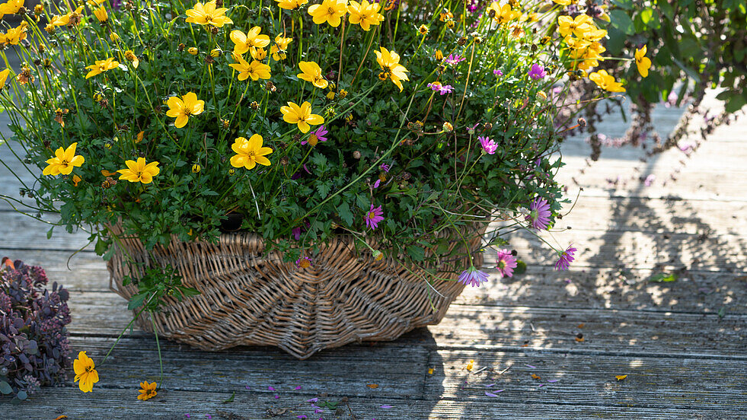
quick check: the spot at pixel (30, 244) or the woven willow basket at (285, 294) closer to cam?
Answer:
The woven willow basket at (285, 294).
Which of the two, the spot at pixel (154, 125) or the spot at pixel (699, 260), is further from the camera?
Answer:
The spot at pixel (699, 260).
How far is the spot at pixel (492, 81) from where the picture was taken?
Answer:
1.26 m.
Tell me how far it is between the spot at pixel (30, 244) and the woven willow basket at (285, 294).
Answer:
0.50 m.
